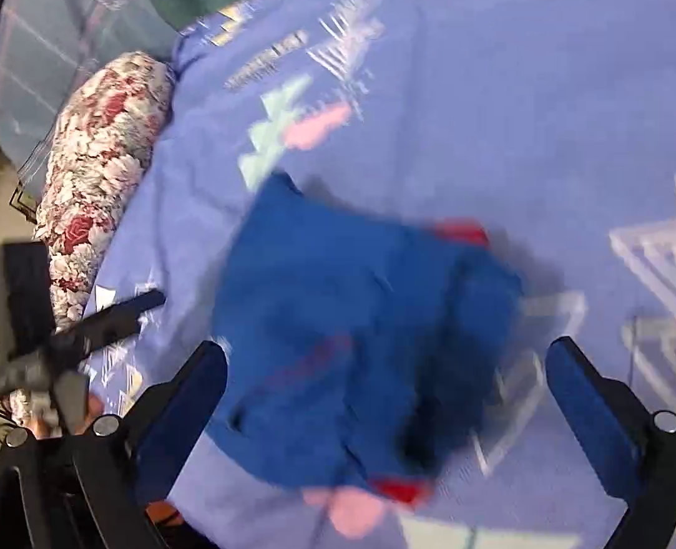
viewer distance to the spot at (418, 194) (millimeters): 274
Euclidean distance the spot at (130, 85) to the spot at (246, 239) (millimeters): 632
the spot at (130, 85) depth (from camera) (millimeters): 659
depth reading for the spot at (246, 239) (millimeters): 301
